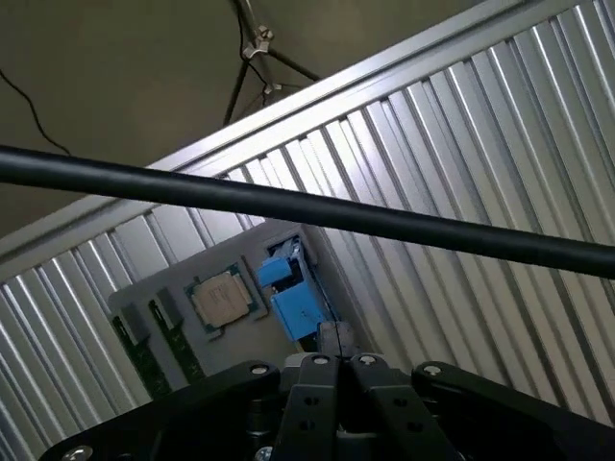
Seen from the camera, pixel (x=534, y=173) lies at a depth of 339 mm.
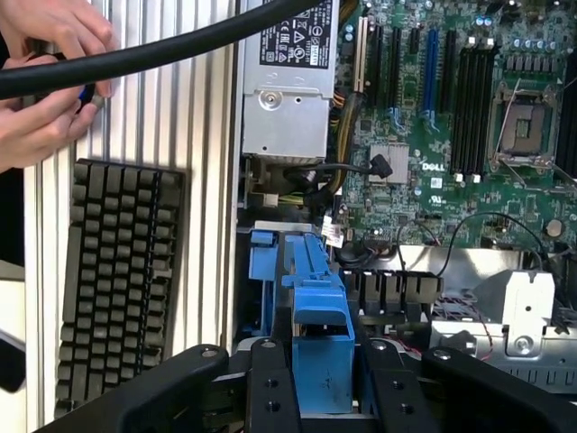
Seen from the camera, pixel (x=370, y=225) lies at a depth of 423 mm.
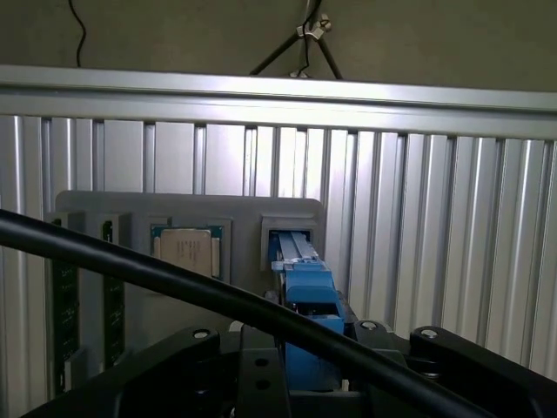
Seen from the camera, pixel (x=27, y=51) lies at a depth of 1063 mm.
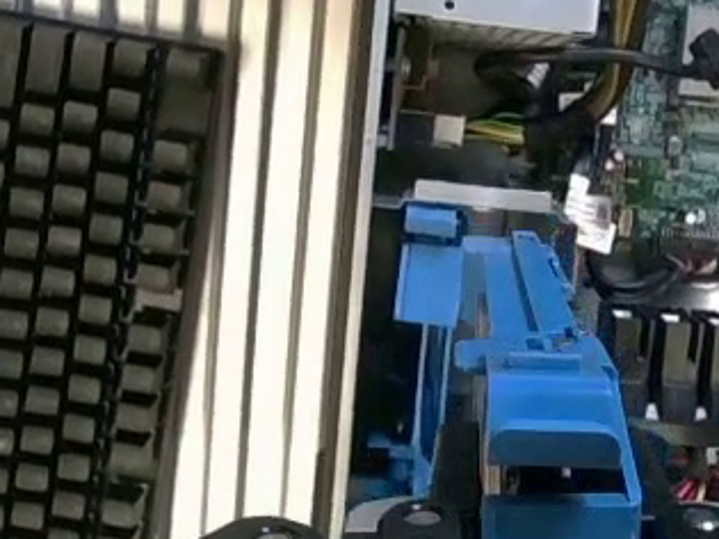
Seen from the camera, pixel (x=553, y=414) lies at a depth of 117 mm.
